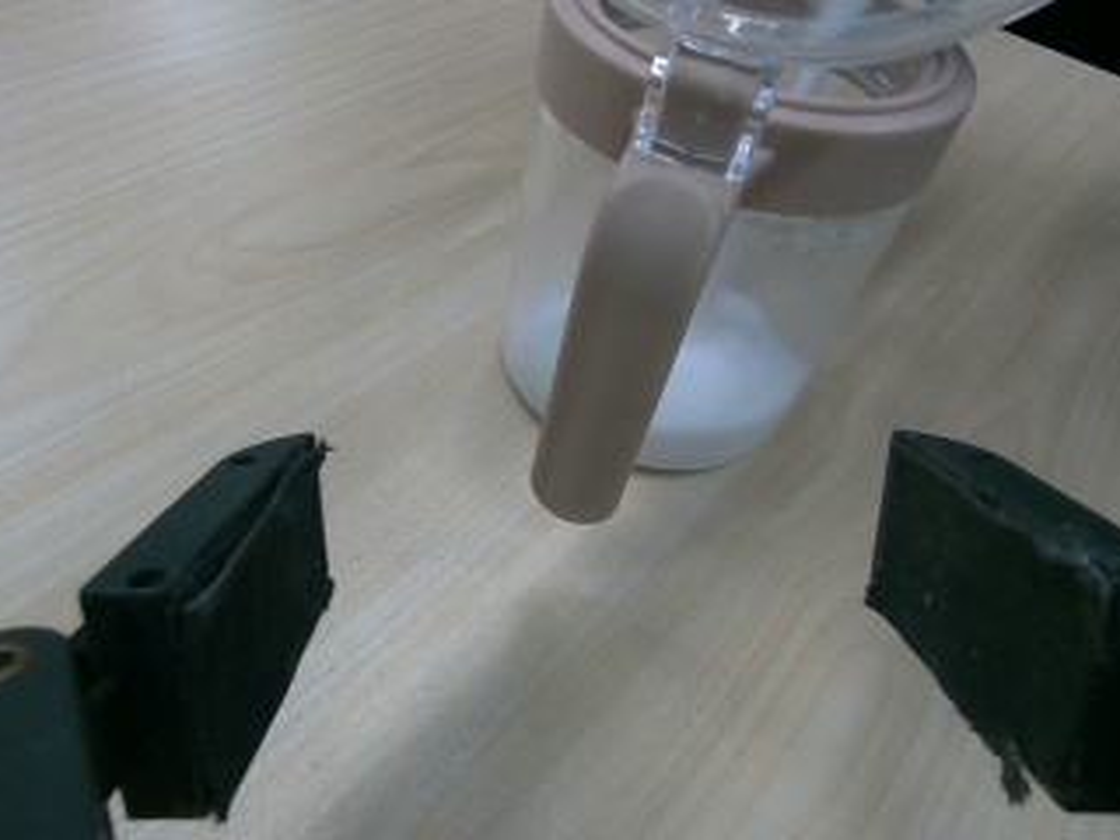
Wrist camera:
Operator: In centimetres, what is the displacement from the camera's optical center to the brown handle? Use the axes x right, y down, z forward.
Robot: (1.7, -2.9, 10.1)
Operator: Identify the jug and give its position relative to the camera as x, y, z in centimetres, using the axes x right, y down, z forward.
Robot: (2.7, -4.0, 10.0)
